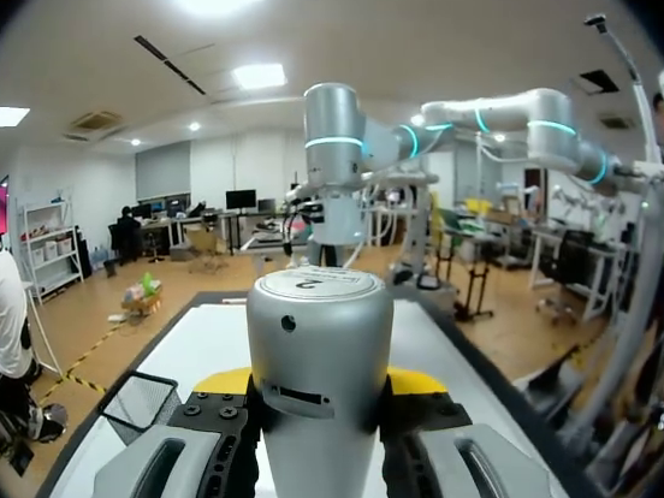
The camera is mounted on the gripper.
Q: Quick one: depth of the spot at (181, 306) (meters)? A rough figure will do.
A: 2.29 m
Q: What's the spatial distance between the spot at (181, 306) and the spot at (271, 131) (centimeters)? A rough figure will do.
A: 388 cm
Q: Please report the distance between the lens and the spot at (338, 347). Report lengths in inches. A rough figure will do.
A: 3 in
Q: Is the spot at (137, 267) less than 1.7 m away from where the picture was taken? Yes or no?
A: No
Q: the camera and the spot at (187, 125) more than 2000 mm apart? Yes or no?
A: Yes
